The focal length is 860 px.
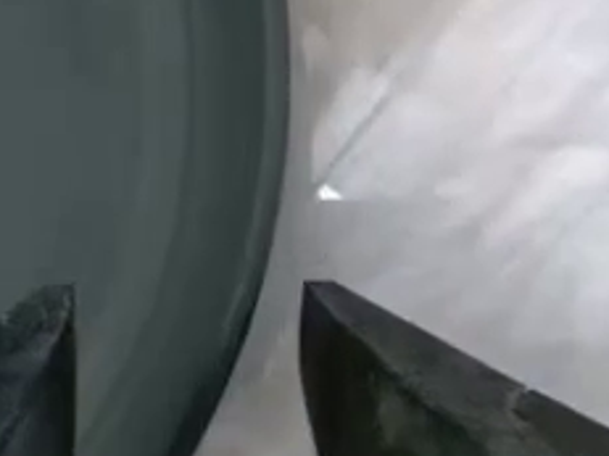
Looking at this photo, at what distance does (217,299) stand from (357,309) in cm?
4.1

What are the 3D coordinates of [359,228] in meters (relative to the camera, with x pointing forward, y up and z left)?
(0.141, 0.000, -0.008)

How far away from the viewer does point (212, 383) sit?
130 mm

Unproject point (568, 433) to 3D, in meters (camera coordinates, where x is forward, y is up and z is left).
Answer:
(0.071, -0.015, -0.019)

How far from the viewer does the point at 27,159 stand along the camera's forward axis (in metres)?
0.141

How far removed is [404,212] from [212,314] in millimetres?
34

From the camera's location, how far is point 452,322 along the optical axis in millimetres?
139

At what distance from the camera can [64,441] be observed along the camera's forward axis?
0.085 metres

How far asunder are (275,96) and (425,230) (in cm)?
3.1

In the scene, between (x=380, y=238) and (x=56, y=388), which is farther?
(x=380, y=238)

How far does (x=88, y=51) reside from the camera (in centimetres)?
14.2

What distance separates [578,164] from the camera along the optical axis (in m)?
0.140

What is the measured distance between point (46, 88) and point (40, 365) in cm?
7.9

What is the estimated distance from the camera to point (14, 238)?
0.140 meters

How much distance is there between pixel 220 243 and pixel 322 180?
2.0 centimetres

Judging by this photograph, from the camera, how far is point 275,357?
0.140m

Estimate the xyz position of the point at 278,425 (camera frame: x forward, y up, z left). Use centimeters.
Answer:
(13.9, -3.1, 0.5)

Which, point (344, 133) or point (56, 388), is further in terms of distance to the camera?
point (344, 133)

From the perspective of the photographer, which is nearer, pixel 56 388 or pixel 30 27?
pixel 56 388

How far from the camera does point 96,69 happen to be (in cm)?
14.2
